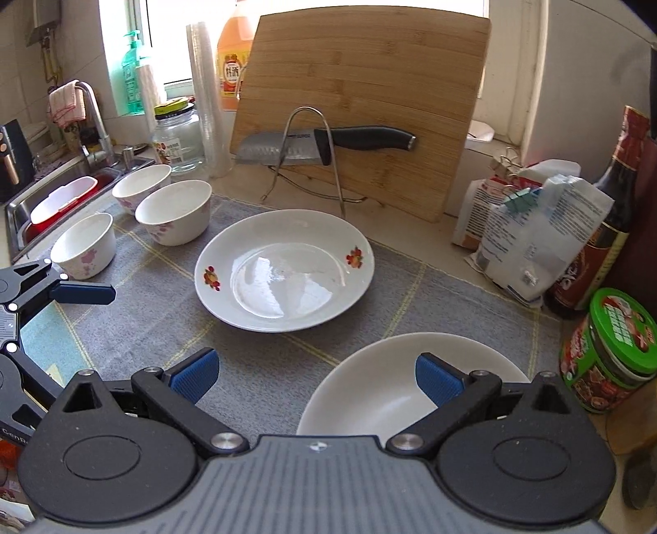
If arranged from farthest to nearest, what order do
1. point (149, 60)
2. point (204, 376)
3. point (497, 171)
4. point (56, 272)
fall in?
point (149, 60)
point (497, 171)
point (56, 272)
point (204, 376)

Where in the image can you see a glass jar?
(177, 139)

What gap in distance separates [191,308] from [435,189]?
28.3cm

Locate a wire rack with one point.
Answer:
(311,160)

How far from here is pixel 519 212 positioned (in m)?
0.259

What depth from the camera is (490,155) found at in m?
0.323

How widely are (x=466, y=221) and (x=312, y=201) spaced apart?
216 mm

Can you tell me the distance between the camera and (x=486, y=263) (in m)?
0.309

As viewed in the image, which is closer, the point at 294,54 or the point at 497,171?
the point at 497,171

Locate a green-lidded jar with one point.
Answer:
(616, 349)

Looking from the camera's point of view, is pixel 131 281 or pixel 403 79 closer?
pixel 403 79

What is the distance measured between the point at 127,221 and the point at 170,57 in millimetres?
654

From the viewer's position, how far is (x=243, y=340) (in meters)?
0.269

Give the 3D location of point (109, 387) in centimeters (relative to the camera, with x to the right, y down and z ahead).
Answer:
(-6.8, 3.5, 7.8)

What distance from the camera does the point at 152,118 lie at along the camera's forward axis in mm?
536

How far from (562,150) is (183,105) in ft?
2.057

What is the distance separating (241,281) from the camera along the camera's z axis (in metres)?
0.317

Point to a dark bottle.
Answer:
[607, 229]

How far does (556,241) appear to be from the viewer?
0.750 feet

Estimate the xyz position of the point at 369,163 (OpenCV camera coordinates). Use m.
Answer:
(0.059, -0.134, 0.330)

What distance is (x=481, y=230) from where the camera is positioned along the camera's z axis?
323mm
